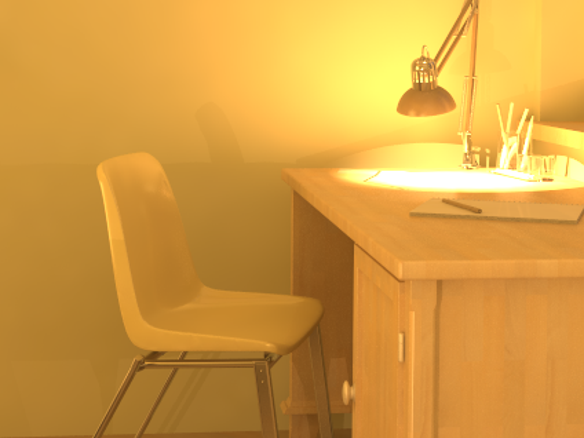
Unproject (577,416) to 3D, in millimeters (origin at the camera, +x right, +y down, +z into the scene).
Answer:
(434, 298, 1908)

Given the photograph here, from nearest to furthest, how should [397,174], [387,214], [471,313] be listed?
[471,313] < [387,214] < [397,174]

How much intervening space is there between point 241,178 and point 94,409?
2.38ft

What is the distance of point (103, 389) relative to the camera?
3287 mm

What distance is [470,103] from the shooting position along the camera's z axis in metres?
3.18

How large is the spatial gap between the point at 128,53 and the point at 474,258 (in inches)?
63.0

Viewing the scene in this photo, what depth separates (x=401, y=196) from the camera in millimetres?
2579

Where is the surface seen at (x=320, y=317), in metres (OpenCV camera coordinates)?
(0.06, 0.22, 2.81)

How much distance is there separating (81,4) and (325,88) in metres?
0.68

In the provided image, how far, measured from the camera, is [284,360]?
334 centimetres

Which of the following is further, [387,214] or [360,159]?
[360,159]

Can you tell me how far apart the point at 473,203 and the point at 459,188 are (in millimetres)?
348

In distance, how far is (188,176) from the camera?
10.6 feet

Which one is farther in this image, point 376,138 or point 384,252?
point 376,138

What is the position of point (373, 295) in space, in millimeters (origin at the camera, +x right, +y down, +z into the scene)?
(138, 128, 2094)

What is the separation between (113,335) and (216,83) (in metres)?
0.72

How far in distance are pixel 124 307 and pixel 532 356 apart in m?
0.97

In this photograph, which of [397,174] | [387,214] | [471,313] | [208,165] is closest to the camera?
[471,313]

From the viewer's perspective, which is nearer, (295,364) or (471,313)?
(471,313)

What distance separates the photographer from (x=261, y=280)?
3.30 metres

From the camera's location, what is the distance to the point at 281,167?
3268mm

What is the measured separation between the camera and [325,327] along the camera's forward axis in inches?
125

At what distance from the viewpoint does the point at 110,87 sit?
318 cm
